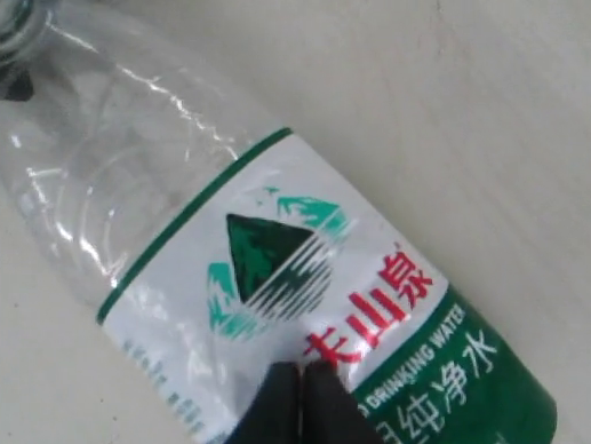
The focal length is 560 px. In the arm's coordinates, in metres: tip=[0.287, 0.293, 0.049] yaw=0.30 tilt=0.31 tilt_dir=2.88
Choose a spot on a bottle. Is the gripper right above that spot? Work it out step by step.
Bottle: pixel (290, 253)
Spot straight below the gripper: (348, 330)
Offset right in the image ≈ -0.008 m
Offset up in the image ≈ 0.029 m
Image right, in the arm's axes = (cos(yaw), sin(yaw)) = (cos(0.30), sin(0.30)) = (0.955, 0.296)
Image up, in the arm's axes = (-sin(yaw), cos(yaw)) = (-0.296, 0.955)
Move = offset right * image right + offset up * image up = -0.008 * (0.955, 0.296) + 0.029 * (-0.296, 0.955) = (-0.016, 0.025) m
New position = tip + move = (0.287, 0.293) + (-0.016, 0.025) = (0.271, 0.318) m
Length of the move = sqrt((-0.016)^2 + 0.025^2) = 0.030 m
Lined up (within 0.02 m)? 0.030 >= 0.02, so no
